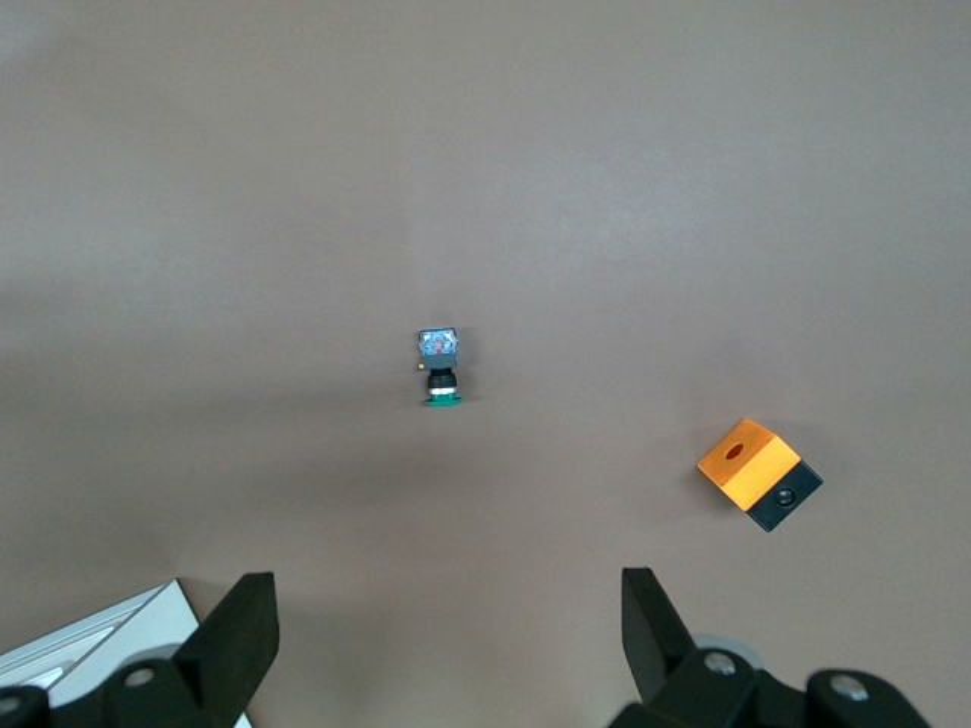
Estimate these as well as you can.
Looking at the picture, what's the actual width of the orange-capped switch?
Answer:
Roughly 3.6 in.
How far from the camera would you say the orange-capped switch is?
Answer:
Roughly 21.5 in.
